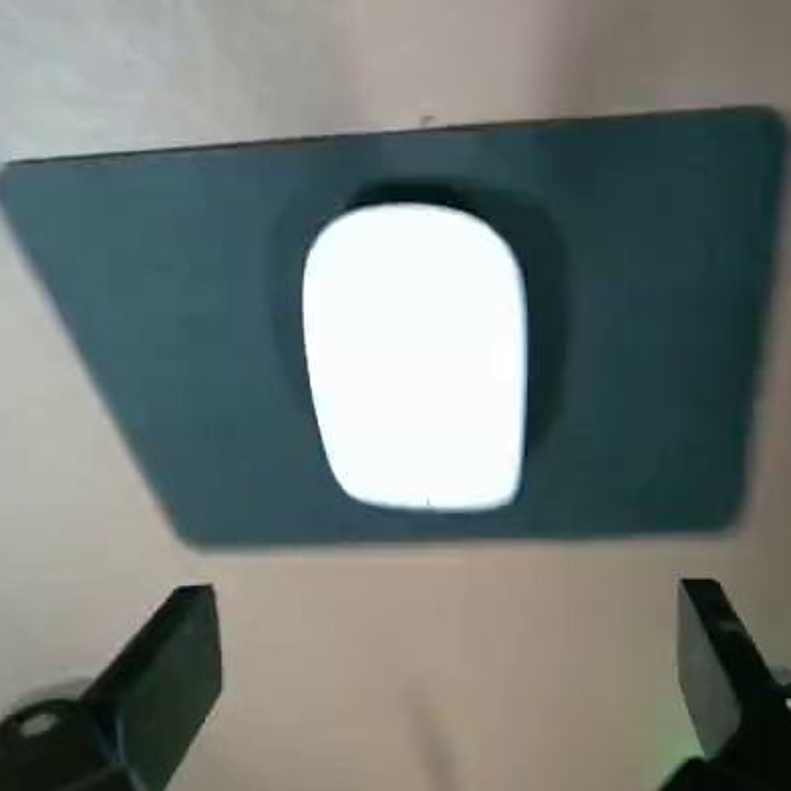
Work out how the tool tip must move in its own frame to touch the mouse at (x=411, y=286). 1.2 cm left, 5.7 cm up and 3.9 cm forward to get there.
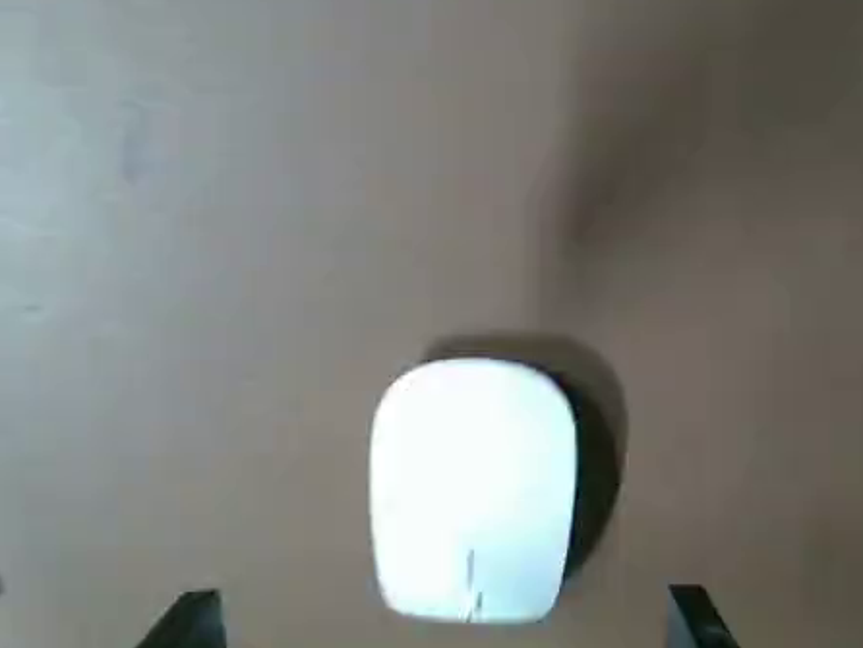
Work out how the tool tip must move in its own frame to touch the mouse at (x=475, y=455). 0.4 cm right, 1.4 cm up and 5.4 cm forward to get there.
